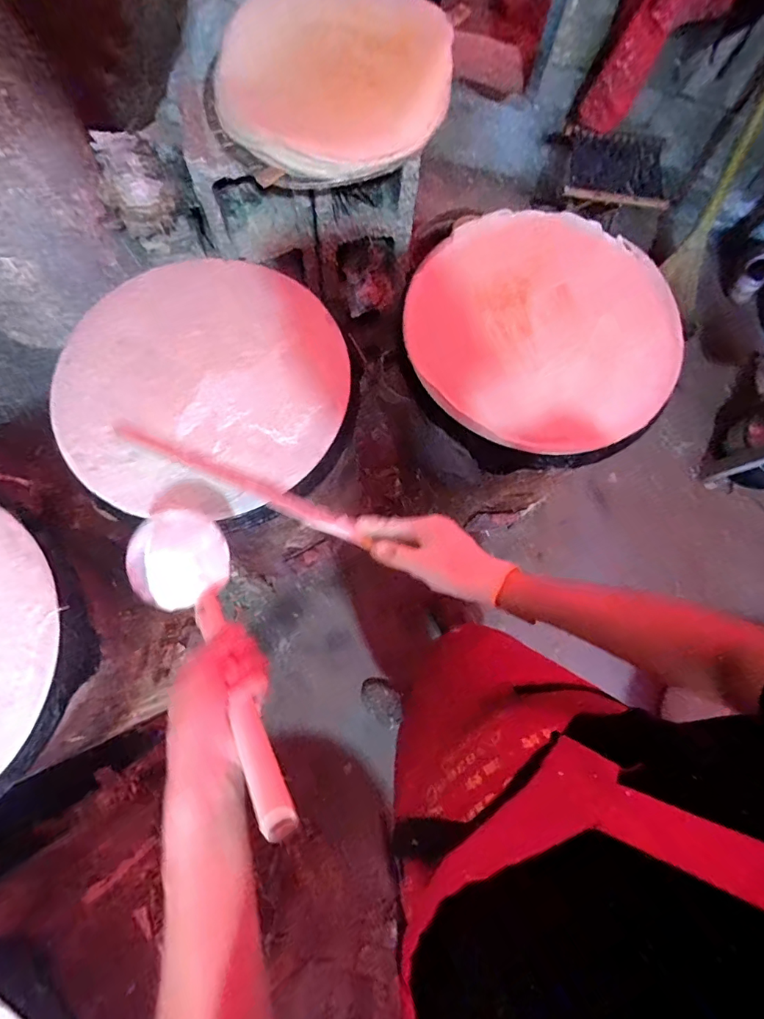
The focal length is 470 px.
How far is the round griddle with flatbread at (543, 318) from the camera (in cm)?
63.1
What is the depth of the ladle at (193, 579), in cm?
37.9
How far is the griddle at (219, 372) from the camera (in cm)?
59.4
